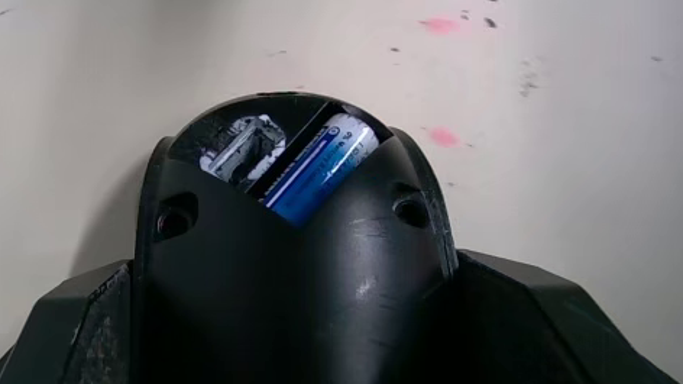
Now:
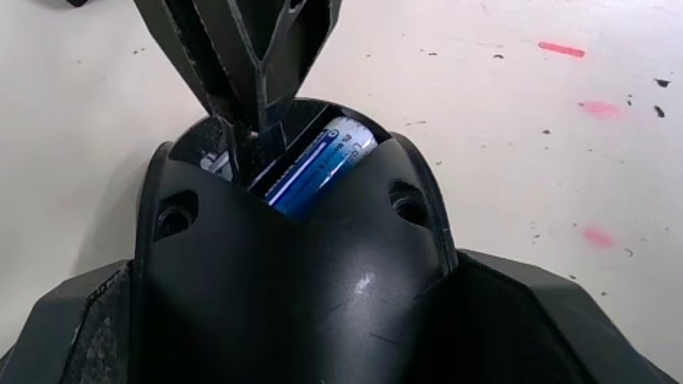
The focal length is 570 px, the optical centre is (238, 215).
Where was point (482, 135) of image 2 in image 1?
[338, 58]
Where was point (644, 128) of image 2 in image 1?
[479, 38]
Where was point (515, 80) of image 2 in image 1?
[365, 6]
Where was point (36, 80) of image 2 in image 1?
out of view
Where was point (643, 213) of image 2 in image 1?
[480, 112]
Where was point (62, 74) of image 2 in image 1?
out of view
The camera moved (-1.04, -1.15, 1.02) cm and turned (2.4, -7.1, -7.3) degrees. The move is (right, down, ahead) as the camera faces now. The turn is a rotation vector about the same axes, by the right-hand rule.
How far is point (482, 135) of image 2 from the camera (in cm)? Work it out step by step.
In image 1: (338, 58)
Lens distortion: small
Corrected for the turn = (338, 58) rotated by (-2.4, 7.1, 7.3) degrees = (430, 98)
Disparity in x = 430 − 482 = -52 px
Pixels from centre = 430 − 238 = 192 px
Depth = (focal length × move right − pixels from centre × move ahead) ÷ disparity = (570 × (-1.04) − 192 × 1.02) ÷ (-52) = (-592.8 − 195.84) ÷ (-52) = -788.64 ÷ (-52) = 15.2 cm
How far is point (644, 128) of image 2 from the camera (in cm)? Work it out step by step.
In image 1: (479, 38)
Lens distortion: too large to triangulate
Depth by eye ≈ 14.4 cm
